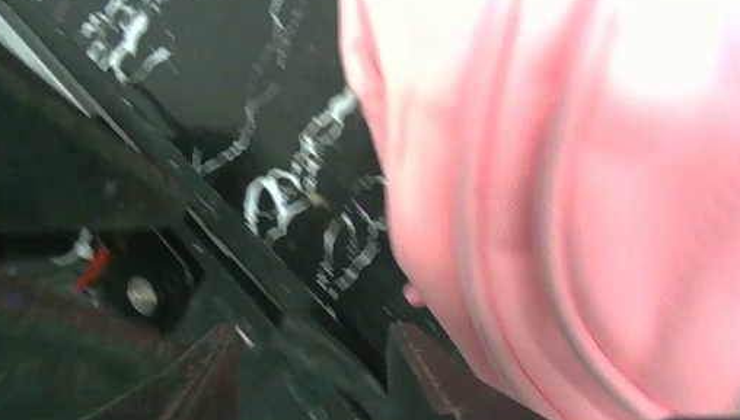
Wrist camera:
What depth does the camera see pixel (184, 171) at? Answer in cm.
32.7
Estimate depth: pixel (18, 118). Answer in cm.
15.6
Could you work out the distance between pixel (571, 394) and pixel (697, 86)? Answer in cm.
7.4
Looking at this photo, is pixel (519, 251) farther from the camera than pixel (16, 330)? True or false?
True.
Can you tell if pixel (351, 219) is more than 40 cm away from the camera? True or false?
False.
